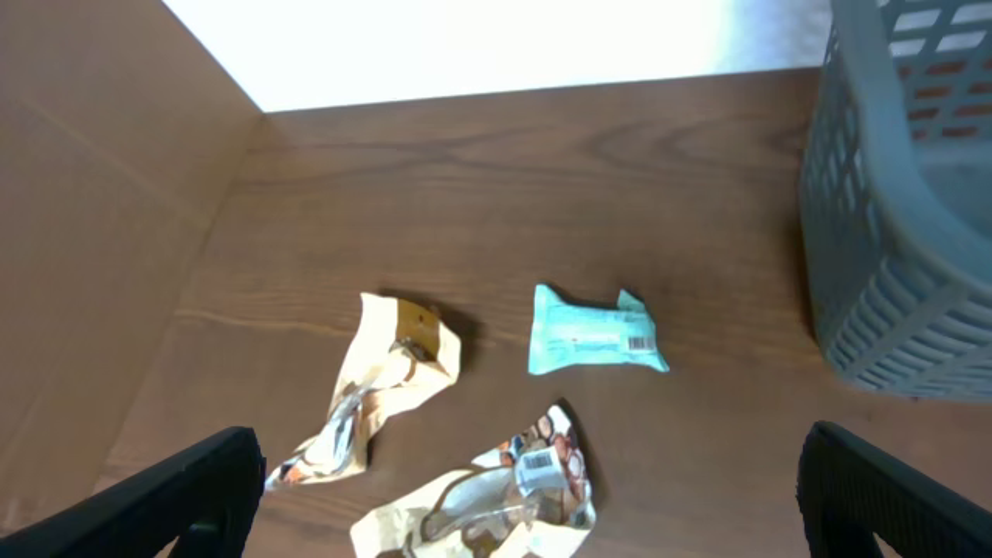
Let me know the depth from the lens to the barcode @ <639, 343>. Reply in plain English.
It's 17.3 inches away.
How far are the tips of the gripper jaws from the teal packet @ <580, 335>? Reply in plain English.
Roughly 14.4 inches.
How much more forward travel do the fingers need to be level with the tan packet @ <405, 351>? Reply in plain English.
Still 13.1 inches.
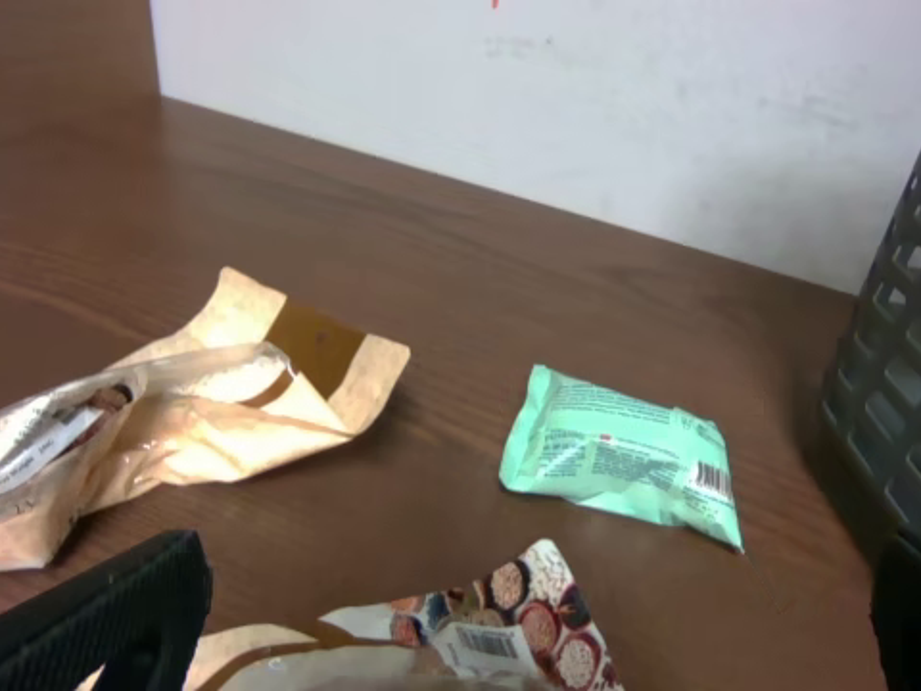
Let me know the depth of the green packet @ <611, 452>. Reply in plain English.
It's 12.0 inches away.
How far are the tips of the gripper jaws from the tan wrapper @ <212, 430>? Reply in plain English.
Roughly 8.6 inches.
